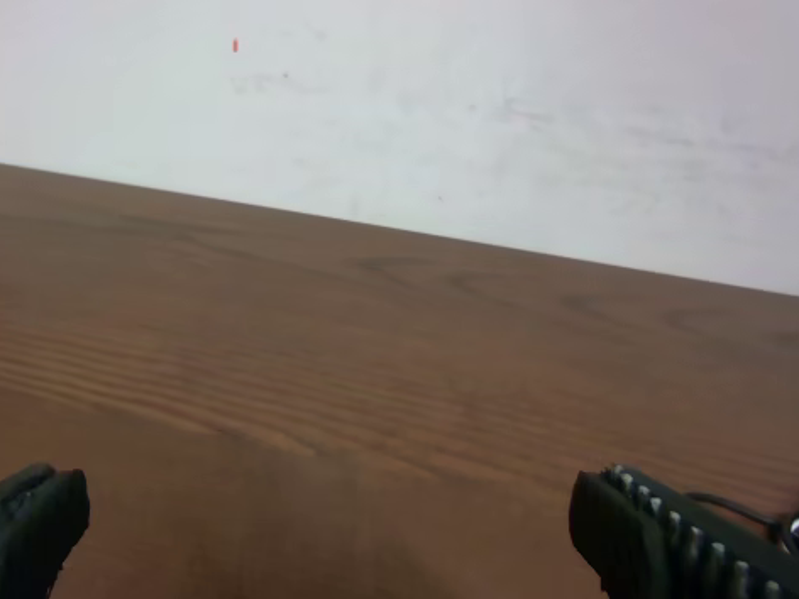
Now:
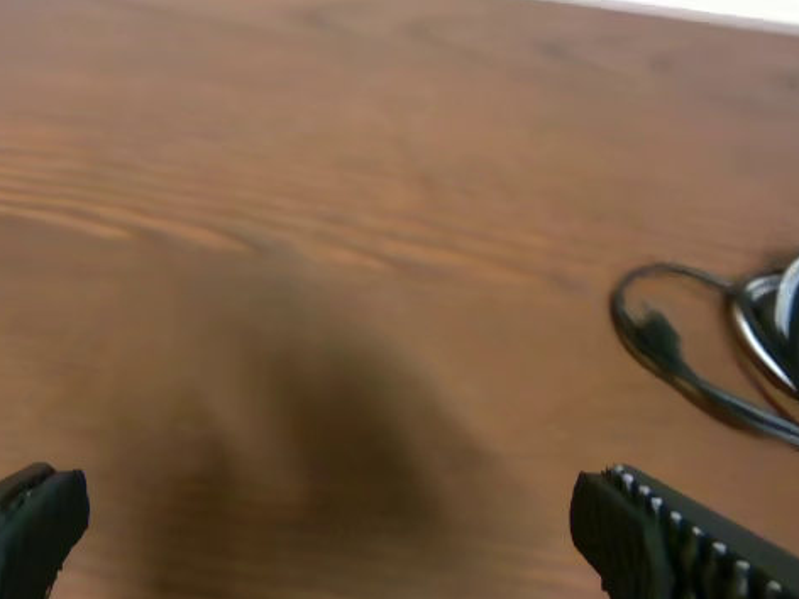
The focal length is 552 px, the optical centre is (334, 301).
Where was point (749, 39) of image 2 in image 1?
[746, 302]
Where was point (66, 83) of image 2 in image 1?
[169, 305]
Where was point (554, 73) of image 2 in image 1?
[577, 321]
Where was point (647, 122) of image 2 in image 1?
[665, 366]
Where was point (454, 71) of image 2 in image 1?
[490, 315]
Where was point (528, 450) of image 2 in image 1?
out of view
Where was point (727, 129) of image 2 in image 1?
[740, 376]
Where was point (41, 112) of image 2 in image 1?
[147, 325]
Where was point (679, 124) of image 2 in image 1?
[695, 369]
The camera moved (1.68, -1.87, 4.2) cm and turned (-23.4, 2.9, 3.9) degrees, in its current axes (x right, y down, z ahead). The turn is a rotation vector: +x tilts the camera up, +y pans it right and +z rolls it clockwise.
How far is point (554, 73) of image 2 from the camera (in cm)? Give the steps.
Same point in image 1: (577, 321)
Lens distortion: small
Without the rotation = (577, 321) rotated by (23.4, -2.9, -3.9) degrees = (554, 70)
Disparity in y = 70 - 73 = -3 px, too small to triangulate
Estimated depth ≈ 42.5 cm
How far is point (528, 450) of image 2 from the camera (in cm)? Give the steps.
Same point in image 1: out of view, so can't triangulate
Estimated depth ≈ 24.0 cm
